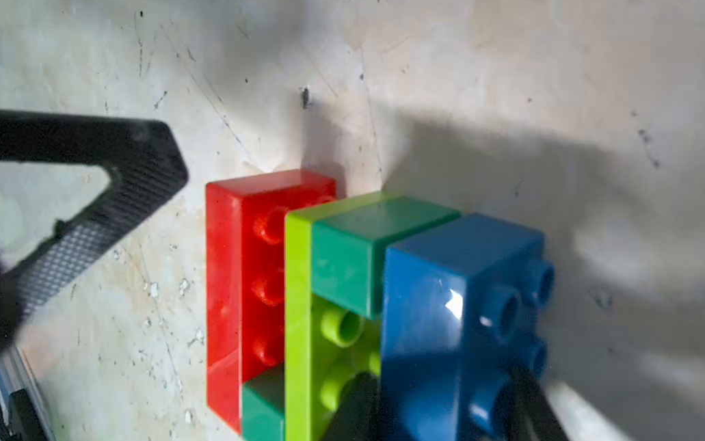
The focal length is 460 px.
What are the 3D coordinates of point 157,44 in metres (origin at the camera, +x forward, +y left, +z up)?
(0.220, 0.088, 0.077)

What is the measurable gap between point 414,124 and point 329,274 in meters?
0.043

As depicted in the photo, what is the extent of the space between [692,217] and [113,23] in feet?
0.907

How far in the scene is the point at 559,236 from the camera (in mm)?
95

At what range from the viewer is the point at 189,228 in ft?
0.730

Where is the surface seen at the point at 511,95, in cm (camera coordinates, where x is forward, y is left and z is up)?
(9.5, -3.6, 2.6)

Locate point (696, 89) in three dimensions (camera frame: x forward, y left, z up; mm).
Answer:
(69, -60, 21)

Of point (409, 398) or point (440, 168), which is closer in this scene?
point (409, 398)

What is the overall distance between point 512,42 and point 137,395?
28.2 cm

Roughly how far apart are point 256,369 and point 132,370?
0.633 feet

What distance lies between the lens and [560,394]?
0.104 m

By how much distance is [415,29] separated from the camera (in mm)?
110

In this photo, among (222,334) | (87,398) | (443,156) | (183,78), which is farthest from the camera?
(87,398)

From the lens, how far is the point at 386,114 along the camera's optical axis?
0.402 feet

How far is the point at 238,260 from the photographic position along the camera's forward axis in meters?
0.124

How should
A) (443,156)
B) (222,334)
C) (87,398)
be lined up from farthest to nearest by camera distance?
(87,398)
(222,334)
(443,156)

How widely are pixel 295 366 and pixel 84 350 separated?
0.302 meters

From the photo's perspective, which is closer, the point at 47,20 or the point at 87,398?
the point at 47,20

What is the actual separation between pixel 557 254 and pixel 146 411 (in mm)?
260

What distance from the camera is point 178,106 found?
8.39 inches

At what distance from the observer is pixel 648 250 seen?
0.270 ft

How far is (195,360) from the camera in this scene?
238mm

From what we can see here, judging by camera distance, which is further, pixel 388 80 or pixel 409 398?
pixel 388 80
